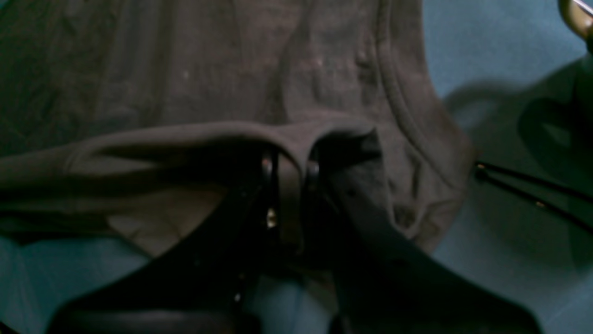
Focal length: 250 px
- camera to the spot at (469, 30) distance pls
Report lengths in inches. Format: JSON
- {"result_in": 6.3}
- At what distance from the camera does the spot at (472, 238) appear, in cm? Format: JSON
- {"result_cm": 14.5}
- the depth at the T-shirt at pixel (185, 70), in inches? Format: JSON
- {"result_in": 8.0}
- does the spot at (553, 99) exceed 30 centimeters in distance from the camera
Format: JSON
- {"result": false}
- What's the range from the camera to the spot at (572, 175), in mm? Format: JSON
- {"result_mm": 138}
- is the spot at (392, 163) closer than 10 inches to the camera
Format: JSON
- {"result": true}
